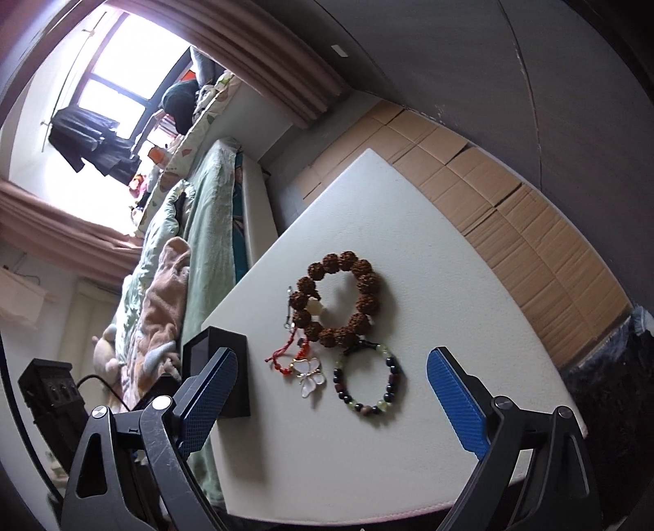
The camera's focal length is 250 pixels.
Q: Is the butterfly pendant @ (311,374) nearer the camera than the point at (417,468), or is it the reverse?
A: The point at (417,468) sits closer.
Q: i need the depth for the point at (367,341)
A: I'd estimate 206 millimetres.
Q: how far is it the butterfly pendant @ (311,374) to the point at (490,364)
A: Best guess: 166 millimetres.
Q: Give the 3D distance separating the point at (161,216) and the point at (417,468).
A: 1116 millimetres
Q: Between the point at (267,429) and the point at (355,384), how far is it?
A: Best guess: 136 millimetres.
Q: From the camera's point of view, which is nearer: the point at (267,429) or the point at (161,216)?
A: Pretty sure it's the point at (267,429).
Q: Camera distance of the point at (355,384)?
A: Roughly 203 millimetres.
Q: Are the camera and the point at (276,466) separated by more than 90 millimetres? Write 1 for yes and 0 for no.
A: 1
